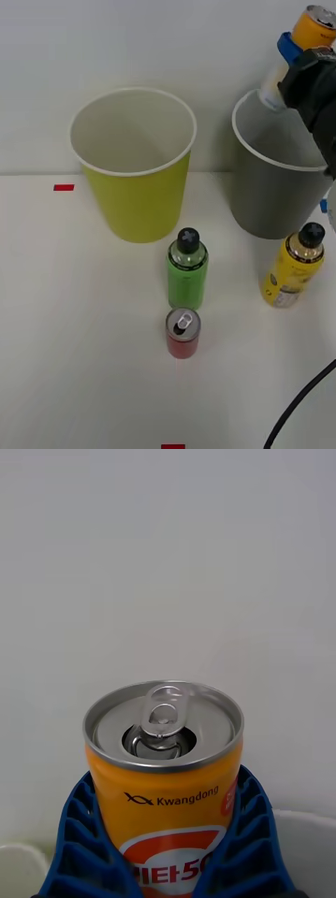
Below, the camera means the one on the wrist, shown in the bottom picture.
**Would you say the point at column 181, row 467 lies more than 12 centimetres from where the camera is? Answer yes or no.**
yes

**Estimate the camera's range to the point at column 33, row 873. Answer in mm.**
261

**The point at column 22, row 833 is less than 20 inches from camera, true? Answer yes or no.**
yes

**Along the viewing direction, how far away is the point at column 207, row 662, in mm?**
203

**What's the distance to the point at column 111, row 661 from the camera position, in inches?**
8.4

